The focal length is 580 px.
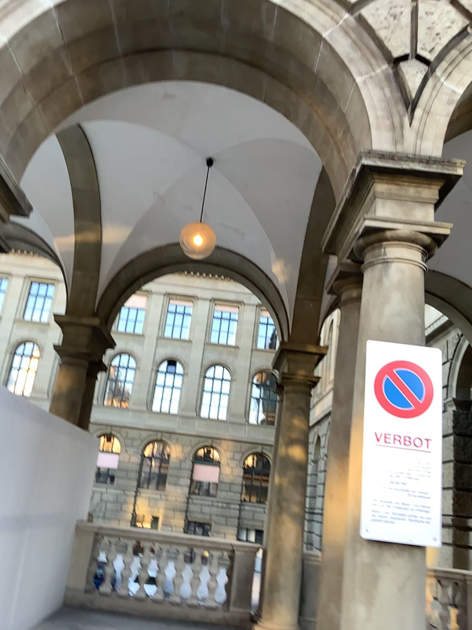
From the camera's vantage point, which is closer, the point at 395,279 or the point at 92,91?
the point at 395,279

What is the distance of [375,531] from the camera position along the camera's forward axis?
2.88 m

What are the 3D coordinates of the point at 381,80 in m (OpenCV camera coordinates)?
(0.93, -1.49, 3.71)

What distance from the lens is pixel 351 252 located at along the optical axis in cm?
390

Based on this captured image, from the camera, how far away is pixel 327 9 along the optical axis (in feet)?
12.6

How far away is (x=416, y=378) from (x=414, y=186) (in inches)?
46.2

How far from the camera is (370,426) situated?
306cm

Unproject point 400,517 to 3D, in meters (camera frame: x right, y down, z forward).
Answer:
(0.82, 1.01, 2.91)

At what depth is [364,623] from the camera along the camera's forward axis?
2.79 m

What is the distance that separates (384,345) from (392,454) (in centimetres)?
58

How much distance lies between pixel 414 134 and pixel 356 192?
0.49 metres

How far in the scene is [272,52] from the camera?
14.3 feet

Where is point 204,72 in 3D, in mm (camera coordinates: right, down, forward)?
(-265, -2024, 4830)

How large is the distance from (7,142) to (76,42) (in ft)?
2.97

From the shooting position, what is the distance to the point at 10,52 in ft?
12.7

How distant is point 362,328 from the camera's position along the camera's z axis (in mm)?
3542

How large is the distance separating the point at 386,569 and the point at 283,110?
3.55m

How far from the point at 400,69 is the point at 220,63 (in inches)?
63.4

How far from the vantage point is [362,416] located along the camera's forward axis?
3.11 meters
